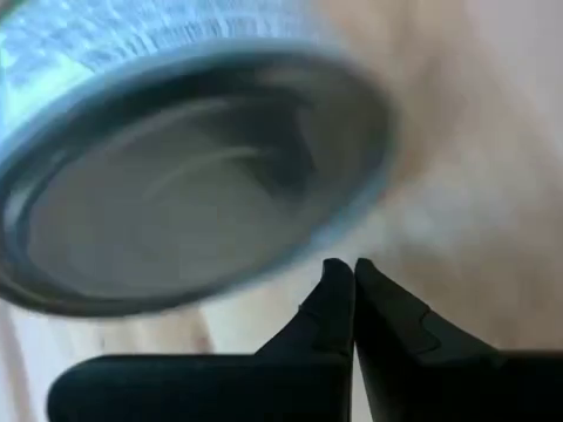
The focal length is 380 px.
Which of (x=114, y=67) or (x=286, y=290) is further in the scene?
(x=286, y=290)

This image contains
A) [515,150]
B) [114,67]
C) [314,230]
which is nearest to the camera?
[114,67]

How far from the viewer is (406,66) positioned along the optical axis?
4.14 inches

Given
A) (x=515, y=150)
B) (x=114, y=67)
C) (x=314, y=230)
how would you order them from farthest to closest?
(x=314, y=230), (x=515, y=150), (x=114, y=67)

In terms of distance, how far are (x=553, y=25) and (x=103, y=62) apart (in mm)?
97

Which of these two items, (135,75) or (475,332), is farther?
(475,332)

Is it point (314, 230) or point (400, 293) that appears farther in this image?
point (314, 230)

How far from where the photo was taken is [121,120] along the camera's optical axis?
0.237ft

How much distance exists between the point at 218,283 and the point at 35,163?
2.44 inches

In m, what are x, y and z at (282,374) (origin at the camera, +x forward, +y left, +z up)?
(0.035, 0.000, -0.015)

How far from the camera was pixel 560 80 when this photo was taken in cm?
8.3

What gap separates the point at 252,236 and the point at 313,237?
0.022m

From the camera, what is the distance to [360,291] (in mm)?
84

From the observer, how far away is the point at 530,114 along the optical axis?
86mm

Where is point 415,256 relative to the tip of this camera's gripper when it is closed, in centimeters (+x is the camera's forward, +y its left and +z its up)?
(-0.5, -1.8, 0.8)

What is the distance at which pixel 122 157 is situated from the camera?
0.258ft

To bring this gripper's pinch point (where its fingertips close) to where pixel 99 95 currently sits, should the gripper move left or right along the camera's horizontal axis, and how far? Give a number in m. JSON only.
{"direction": "left", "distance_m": 0.051}

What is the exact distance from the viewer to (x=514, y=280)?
0.289ft

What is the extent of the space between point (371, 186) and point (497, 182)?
3.5 cm

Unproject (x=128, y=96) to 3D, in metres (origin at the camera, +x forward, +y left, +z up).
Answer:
(0.069, 0.027, 0.020)

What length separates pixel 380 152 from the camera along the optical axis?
0.108 m

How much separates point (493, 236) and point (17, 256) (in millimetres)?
110

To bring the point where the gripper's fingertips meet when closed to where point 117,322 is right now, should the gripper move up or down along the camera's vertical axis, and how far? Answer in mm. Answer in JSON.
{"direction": "down", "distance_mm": 35}

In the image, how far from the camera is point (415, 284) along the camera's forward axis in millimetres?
103

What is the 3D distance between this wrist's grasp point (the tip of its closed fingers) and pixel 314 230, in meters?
0.020

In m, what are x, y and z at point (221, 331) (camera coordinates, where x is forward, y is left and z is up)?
(0.149, 0.023, -0.046)

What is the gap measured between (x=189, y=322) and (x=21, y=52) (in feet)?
0.378
